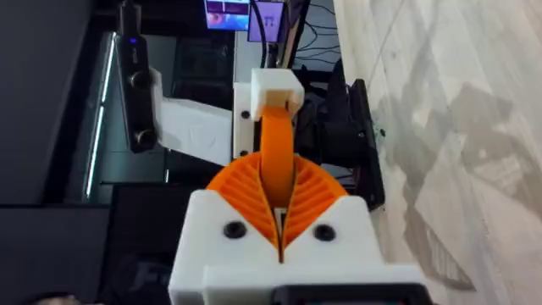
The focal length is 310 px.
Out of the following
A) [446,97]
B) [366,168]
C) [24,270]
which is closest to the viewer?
[446,97]

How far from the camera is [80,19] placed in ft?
6.245

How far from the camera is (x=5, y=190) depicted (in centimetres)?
152.6

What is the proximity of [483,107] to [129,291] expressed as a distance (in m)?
0.949

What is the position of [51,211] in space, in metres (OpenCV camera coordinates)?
(-1.006, 0.284, 1.391)

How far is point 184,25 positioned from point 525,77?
252.1 centimetres

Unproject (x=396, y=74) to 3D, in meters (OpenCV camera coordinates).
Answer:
(0.152, -0.092, 0.386)

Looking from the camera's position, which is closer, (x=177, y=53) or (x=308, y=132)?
(x=308, y=132)

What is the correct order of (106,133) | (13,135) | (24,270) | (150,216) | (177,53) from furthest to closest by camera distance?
1. (177,53)
2. (106,133)
3. (13,135)
4. (24,270)
5. (150,216)

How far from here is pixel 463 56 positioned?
0.893ft

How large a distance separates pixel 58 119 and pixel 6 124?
223 millimetres

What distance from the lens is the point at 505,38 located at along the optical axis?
23.0 centimetres

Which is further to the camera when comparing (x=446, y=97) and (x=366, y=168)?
(x=366, y=168)

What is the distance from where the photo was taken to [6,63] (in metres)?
1.599

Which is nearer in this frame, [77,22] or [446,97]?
[446,97]

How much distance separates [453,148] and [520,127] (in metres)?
0.068

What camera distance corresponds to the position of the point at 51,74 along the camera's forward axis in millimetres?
1749

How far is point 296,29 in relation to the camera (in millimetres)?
1111

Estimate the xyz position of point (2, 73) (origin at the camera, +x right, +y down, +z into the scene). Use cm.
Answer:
(-139.0, -38.4, 157.7)

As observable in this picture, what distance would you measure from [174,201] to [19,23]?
141.7 cm

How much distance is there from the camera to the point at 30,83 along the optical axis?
1.671 metres

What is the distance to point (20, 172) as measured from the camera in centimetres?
156.8

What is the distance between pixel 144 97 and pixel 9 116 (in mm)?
1774
